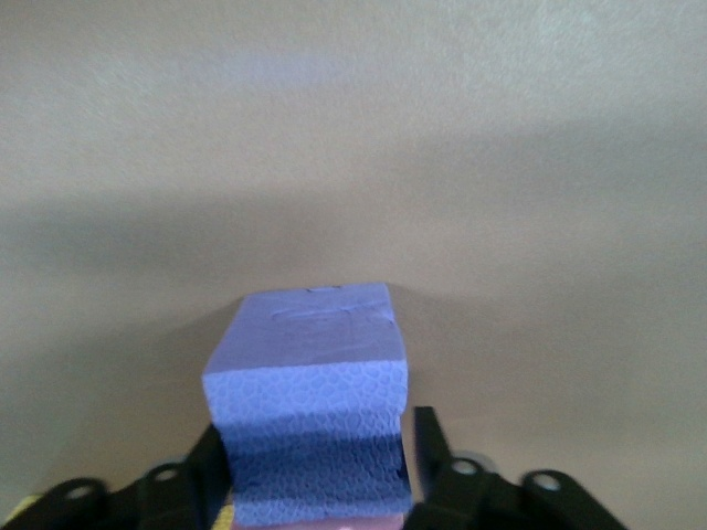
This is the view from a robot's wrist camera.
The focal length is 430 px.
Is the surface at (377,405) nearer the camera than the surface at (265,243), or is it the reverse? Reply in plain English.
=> The surface at (377,405) and the surface at (265,243) differ in depth, and the closer of them is the surface at (377,405).
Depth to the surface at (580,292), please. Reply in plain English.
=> The surface at (580,292) lies at roughly 17.9cm from the camera.
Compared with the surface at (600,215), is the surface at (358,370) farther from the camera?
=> No
